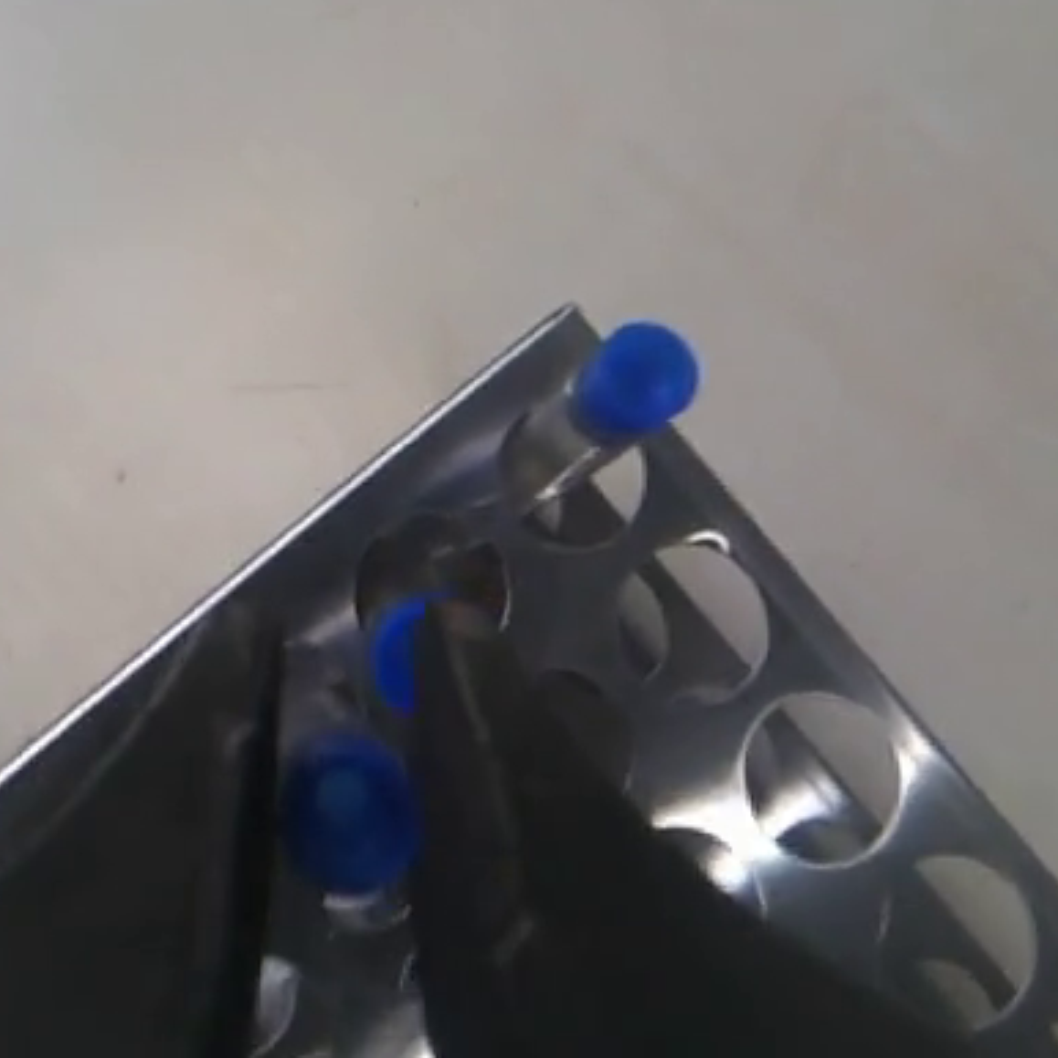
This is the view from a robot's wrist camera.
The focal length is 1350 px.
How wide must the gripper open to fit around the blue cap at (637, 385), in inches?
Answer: 0.4
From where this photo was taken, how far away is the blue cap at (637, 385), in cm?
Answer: 15.2
